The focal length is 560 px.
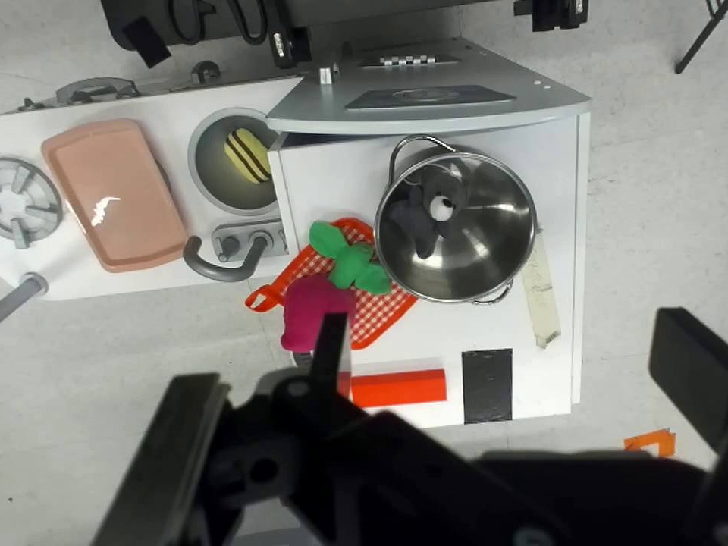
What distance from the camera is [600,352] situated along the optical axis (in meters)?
1.443

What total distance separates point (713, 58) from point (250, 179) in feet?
3.258

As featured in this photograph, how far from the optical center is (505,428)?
1578 millimetres

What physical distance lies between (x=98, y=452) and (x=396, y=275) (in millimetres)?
1582

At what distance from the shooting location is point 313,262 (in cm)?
48.0

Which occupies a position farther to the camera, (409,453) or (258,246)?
(258,246)

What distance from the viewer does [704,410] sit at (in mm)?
128

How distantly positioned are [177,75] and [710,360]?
4.089 ft

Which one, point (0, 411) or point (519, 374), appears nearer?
point (519, 374)

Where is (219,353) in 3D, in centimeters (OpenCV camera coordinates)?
(-38.5, 21.5, 152.5)

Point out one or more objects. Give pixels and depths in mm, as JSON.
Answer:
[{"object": "red bar", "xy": [404, 387], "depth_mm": 524}, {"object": "red-checked cloth", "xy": [378, 312], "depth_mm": 496}, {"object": "white cabinet", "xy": [442, 330], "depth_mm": 511}, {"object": "steel pot", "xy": [487, 236], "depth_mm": 440}]

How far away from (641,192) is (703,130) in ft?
0.592

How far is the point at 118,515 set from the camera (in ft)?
0.276

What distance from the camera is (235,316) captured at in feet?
4.824

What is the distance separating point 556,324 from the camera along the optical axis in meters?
0.498

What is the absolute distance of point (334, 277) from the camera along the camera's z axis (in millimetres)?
467

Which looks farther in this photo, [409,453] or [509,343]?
[509,343]

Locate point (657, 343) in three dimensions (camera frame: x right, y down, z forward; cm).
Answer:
(8.4, 2.0, 15.4)
